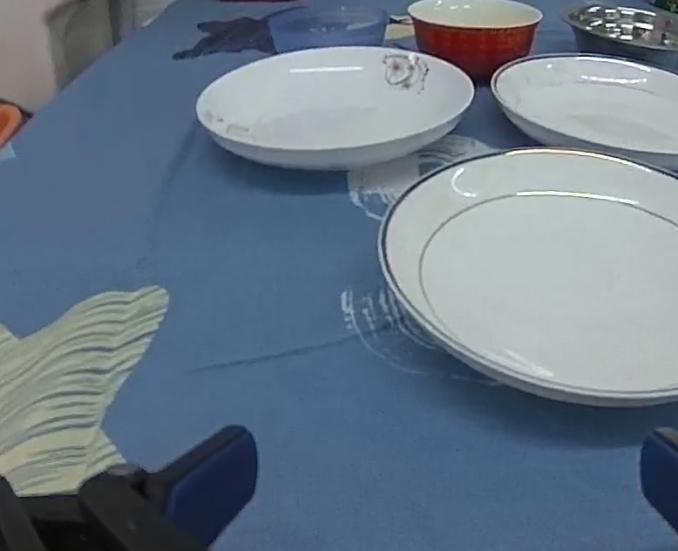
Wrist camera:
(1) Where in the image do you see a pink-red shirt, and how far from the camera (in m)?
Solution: I can't answer that: there isn't a pink-red shirt in the photo.
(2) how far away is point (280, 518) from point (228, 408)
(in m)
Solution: 0.054 m
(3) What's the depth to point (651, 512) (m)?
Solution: 0.185 m
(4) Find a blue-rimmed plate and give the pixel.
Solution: (584, 276)
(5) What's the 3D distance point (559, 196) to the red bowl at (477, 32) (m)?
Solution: 0.192 m
